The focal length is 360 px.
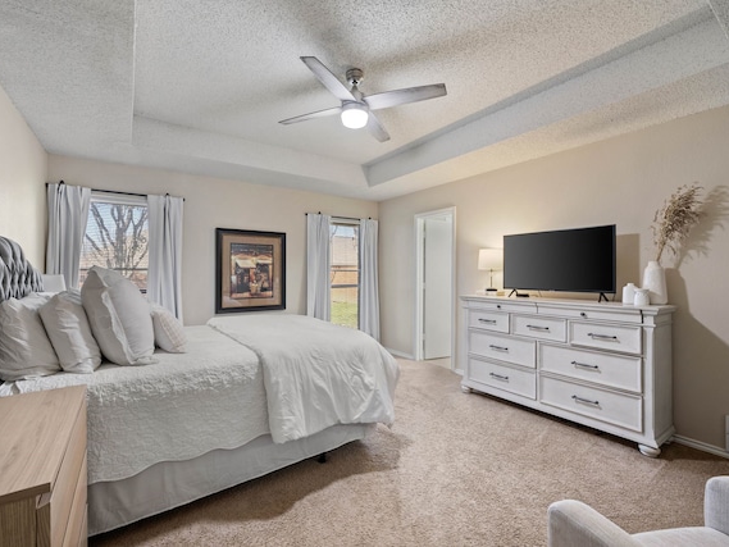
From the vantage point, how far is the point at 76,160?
11.7 feet

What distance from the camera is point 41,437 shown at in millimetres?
981

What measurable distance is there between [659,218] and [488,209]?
161cm

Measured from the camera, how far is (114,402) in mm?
1605

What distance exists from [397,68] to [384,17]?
546 mm

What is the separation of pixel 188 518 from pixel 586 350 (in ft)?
9.75

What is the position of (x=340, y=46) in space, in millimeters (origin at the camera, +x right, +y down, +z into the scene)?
(-163, -1480, 2317)

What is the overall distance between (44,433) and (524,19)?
290cm

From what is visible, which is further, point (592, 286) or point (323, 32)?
point (592, 286)

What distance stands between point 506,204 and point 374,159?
172cm

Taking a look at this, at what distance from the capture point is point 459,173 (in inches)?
169

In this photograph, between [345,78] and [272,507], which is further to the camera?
[345,78]

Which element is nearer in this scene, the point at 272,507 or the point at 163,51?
the point at 272,507

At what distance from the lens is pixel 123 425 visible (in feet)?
5.35

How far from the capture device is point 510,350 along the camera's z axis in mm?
3435

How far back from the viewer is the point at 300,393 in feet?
7.08

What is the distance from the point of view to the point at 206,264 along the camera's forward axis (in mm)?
4291

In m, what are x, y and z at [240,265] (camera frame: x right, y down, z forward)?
(-1.61, -0.10, 4.52)

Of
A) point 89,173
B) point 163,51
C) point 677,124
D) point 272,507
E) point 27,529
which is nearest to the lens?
point 27,529

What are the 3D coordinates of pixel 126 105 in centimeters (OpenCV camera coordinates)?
(-173, -121, 252)

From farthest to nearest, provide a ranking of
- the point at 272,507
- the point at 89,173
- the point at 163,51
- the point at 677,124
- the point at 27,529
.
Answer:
1. the point at 89,173
2. the point at 677,124
3. the point at 163,51
4. the point at 272,507
5. the point at 27,529

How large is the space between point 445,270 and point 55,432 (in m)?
5.01

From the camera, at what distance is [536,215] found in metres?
3.75
